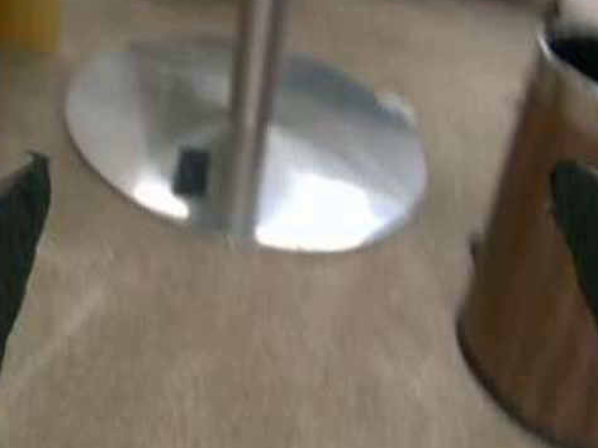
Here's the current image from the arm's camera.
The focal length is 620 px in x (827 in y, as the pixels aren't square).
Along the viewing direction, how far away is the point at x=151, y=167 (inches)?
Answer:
Approx. 30.6 inches
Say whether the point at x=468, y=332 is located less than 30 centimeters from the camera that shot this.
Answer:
No
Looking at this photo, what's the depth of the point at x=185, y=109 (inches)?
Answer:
Approx. 35.8 inches
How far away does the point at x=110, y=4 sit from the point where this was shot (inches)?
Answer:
Approx. 46.4 inches
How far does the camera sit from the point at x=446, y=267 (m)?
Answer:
Approx. 0.763 meters
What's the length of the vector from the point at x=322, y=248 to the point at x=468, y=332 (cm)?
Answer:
Approx. 18.1 centimeters
